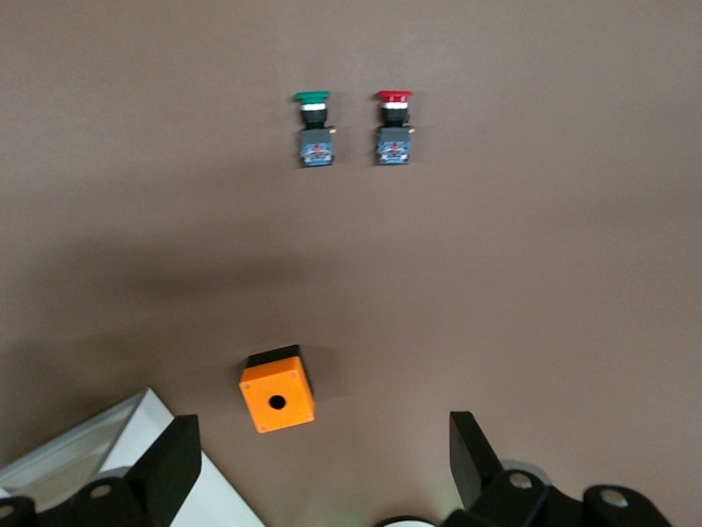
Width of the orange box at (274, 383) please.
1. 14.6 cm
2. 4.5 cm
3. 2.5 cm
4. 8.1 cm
4. 8.1 cm

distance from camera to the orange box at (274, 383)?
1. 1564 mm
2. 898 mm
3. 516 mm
3. 516 mm

